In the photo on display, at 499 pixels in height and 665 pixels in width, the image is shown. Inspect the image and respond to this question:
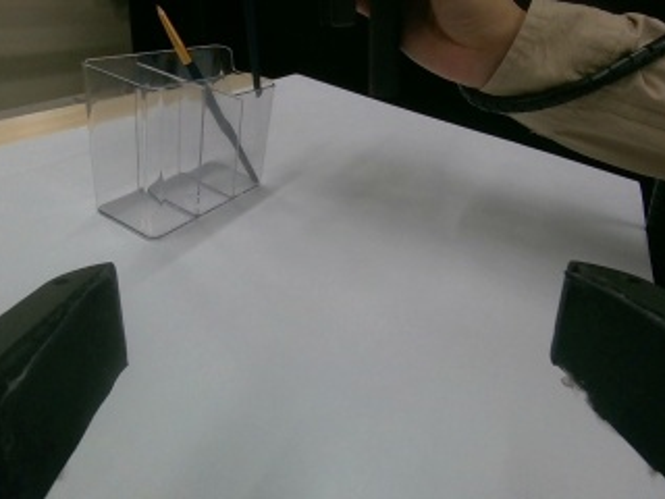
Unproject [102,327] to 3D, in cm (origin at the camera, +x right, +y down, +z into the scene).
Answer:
(-4.1, 1.4, 7.6)

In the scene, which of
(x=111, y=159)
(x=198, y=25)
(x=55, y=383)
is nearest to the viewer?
(x=55, y=383)

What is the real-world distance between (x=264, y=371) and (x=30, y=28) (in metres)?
1.55

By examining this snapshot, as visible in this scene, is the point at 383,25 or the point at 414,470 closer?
the point at 414,470

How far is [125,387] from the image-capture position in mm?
197

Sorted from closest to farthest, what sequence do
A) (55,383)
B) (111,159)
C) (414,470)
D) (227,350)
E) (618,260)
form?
(55,383) < (414,470) < (227,350) < (111,159) < (618,260)

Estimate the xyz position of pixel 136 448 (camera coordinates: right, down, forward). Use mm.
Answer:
(-80, 81, 176)

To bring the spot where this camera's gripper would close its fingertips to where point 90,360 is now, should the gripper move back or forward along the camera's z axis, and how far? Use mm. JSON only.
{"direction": "back", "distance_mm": 42}

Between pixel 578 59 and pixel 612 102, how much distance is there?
0.04m

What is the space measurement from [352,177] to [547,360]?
0.23 meters

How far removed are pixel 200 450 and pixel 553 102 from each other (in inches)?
12.32

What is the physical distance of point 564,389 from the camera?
0.850ft

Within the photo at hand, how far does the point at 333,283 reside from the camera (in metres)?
0.29

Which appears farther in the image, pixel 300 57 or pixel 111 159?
pixel 300 57

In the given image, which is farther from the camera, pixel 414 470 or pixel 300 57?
pixel 300 57

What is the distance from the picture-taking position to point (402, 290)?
30.4 centimetres

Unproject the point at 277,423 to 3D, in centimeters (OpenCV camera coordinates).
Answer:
(-2.5, 7.8, 20.1)

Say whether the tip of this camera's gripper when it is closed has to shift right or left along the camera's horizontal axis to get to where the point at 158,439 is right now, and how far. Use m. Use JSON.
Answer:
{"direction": "left", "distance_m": 0.072}

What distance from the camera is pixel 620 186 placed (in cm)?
56.6

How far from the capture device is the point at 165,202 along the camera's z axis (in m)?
0.28

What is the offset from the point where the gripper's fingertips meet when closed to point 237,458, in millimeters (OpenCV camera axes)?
(-39, 79, 69)

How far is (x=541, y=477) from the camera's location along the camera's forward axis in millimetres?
210

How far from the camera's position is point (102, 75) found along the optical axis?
0.25 metres

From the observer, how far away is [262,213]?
34.9cm

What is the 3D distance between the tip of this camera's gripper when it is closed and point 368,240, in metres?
0.24

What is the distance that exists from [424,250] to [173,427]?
228 millimetres

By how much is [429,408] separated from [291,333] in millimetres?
80
